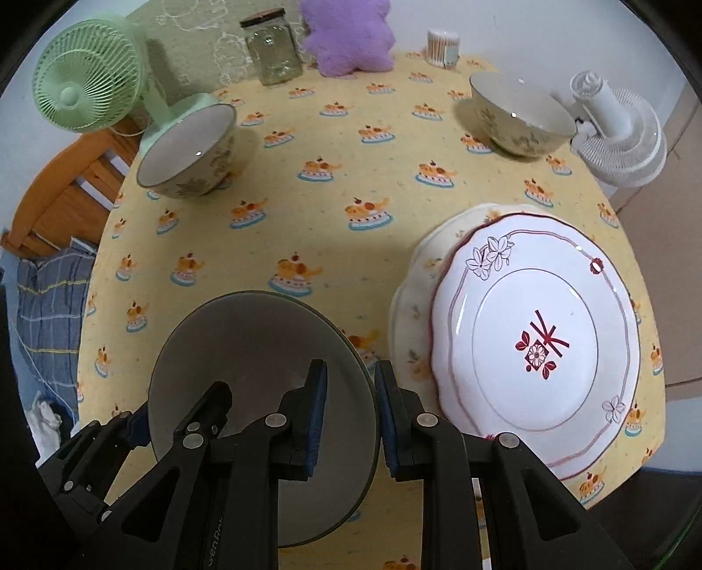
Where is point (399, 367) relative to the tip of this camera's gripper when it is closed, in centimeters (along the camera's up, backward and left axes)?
(0.0, -1.4, -2.6)

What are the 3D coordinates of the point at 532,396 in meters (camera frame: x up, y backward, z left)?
(-0.063, -0.140, -0.121)

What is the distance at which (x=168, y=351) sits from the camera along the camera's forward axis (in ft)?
0.41

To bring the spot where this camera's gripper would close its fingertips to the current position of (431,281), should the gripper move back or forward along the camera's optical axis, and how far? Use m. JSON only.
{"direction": "forward", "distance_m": 0.025}

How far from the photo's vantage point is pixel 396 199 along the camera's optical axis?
22.5cm

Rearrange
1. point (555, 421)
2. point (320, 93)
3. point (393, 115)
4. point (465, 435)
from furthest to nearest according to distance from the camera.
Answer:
1. point (320, 93)
2. point (393, 115)
3. point (555, 421)
4. point (465, 435)

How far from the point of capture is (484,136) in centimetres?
24.5

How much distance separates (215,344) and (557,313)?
8.85 inches

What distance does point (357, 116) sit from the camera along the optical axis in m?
0.27

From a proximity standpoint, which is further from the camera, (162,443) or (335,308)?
(335,308)

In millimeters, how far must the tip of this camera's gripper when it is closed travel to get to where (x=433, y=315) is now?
54

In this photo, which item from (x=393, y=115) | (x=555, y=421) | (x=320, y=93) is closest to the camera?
(x=555, y=421)

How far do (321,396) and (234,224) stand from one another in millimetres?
206

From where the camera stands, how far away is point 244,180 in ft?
0.84

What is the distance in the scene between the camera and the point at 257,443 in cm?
6.5

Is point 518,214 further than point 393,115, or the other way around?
point 393,115

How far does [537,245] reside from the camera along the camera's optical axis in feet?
0.50

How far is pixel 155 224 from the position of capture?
0.26 metres

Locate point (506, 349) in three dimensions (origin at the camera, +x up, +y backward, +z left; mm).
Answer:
(-32, -152, -102)

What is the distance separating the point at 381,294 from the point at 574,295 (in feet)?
0.51

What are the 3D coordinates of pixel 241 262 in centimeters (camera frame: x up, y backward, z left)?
(3.3, -22.3, 9.3)

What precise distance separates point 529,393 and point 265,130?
384 mm

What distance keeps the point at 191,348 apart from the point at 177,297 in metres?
0.12

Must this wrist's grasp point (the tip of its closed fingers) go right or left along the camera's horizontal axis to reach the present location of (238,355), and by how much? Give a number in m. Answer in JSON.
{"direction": "left", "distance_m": 0.061}

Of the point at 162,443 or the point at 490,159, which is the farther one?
the point at 490,159

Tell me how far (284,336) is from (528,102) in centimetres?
35.7

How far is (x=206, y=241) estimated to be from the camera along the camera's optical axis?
0.24m
